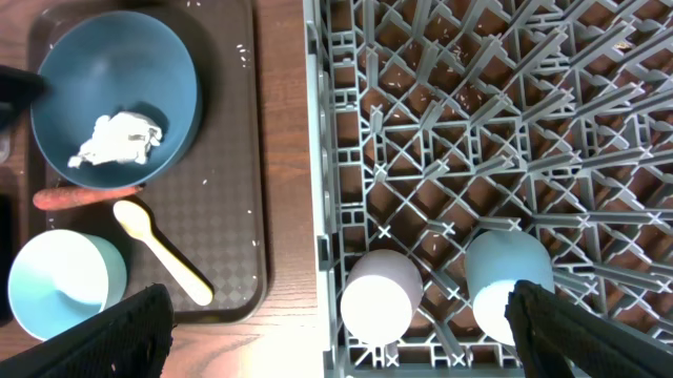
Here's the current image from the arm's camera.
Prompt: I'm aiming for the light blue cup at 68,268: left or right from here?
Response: left

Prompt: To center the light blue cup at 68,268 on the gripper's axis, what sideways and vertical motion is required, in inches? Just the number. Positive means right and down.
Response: (-12.6, 7.3)

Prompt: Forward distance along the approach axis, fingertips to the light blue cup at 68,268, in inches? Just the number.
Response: 10.0

